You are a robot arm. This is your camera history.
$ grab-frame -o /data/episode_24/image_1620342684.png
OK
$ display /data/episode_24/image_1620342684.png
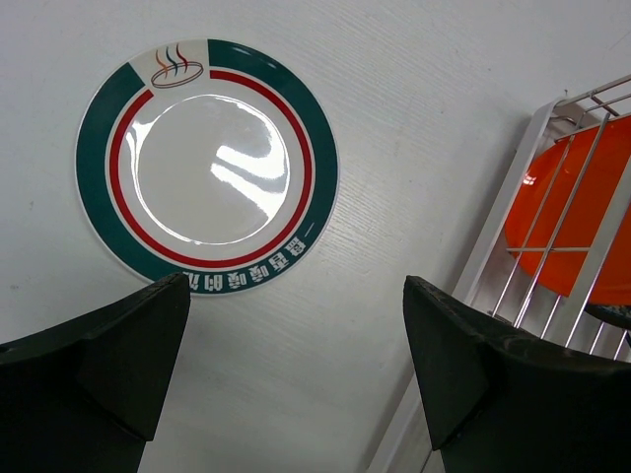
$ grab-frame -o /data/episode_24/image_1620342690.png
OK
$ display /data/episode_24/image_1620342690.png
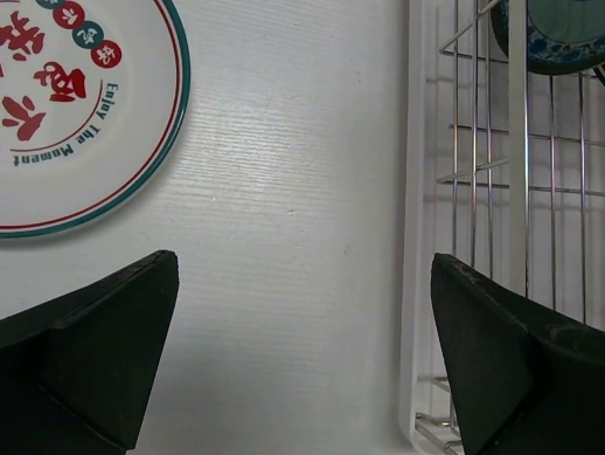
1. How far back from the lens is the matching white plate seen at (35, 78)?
11.2 in
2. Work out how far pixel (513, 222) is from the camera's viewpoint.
8.1 in
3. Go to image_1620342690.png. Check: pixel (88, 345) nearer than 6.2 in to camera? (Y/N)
Y
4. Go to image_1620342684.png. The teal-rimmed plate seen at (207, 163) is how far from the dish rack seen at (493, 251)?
10.6 in
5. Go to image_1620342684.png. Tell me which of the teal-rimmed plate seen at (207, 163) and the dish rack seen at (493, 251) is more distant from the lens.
The dish rack
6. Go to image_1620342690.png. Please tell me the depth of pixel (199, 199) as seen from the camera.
12.2 in
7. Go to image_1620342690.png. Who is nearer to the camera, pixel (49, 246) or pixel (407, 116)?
Pixel (49, 246)
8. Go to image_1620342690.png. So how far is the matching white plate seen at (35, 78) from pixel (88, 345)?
9.9 in
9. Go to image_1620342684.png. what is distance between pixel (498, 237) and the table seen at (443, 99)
5.5 in
